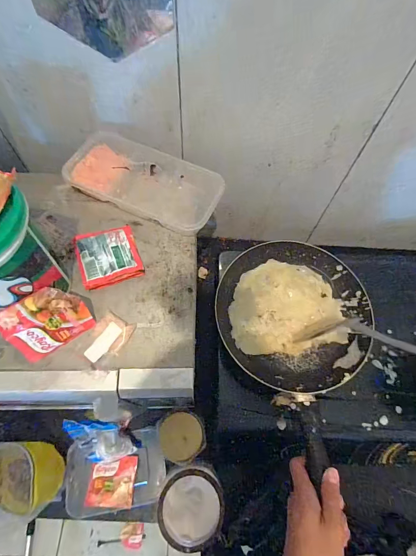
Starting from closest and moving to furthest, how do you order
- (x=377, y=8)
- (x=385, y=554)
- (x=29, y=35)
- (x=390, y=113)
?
1. (x=377, y=8)
2. (x=29, y=35)
3. (x=390, y=113)
4. (x=385, y=554)

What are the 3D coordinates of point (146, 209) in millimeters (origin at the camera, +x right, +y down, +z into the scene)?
(-90, -99, 452)

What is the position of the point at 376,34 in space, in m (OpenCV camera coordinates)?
(0.201, -0.289, 0.369)

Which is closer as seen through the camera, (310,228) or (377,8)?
(377,8)

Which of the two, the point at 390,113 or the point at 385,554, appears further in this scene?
the point at 385,554

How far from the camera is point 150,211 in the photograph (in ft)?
1.483

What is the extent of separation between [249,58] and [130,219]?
266 mm

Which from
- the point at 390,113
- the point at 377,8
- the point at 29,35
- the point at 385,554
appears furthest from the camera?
the point at 385,554

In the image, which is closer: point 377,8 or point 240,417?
point 377,8

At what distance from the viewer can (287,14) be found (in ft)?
1.221

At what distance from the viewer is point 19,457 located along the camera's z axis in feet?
1.476

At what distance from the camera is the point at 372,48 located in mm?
381

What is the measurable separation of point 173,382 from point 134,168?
29.9cm

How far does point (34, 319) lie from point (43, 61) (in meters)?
0.344

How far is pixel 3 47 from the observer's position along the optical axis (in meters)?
0.399

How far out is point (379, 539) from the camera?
52.9 cm

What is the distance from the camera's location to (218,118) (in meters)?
0.477

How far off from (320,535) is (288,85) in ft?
1.856

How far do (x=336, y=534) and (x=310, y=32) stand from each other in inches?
23.28

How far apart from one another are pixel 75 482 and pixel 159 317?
1.257 ft

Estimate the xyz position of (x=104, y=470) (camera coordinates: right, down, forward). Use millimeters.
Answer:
(-182, 339, 543)

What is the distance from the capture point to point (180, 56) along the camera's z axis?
398 millimetres

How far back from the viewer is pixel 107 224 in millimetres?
453
